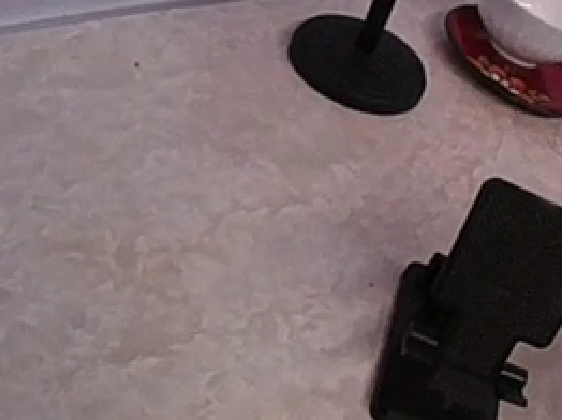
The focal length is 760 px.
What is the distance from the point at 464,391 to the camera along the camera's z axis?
38.5 cm

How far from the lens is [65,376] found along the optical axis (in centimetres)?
34.3

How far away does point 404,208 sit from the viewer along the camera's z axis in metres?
0.499

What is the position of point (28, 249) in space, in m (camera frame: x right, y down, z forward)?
(-0.134, 0.021, 0.388)

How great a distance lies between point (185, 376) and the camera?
36.3 centimetres

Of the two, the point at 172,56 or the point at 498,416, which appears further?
the point at 172,56

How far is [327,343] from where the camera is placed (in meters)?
0.402

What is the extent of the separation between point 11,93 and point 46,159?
0.217ft

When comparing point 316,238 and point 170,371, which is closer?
point 170,371

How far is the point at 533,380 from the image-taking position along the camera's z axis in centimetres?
42.8

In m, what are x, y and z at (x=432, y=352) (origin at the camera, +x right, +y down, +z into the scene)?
(0.077, 0.070, 0.372)

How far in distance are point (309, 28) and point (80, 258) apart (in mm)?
293

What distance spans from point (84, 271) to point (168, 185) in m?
0.086

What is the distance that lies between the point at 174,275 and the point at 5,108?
0.534 feet

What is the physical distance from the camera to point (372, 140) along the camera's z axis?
54.1 cm

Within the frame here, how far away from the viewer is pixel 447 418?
1.249 ft

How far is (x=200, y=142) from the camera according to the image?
0.486 metres

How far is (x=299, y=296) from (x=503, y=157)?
242 mm

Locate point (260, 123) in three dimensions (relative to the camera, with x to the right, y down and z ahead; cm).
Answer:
(-1.3, -5.9, 51.6)

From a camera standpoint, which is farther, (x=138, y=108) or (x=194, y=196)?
(x=138, y=108)

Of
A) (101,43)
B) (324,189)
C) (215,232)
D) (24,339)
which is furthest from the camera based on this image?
(101,43)

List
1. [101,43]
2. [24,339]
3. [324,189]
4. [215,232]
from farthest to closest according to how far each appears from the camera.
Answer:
[101,43], [324,189], [215,232], [24,339]

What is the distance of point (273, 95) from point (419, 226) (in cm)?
14.2
